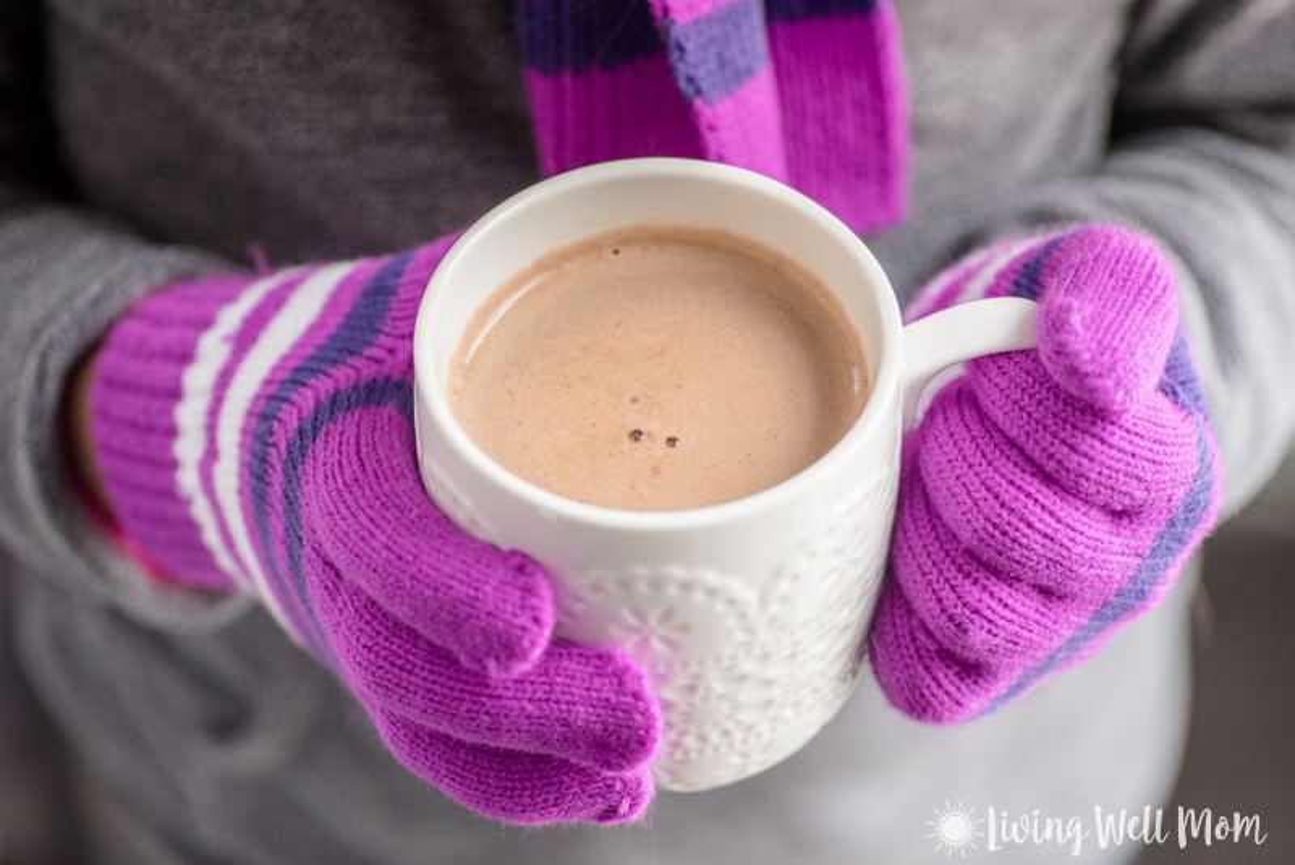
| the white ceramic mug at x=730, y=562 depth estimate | 11.2 inches |
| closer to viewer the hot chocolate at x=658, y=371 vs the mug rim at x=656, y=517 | The mug rim |
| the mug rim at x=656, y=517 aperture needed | 3.4 inches |
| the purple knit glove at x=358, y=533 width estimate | 3.2 inches |
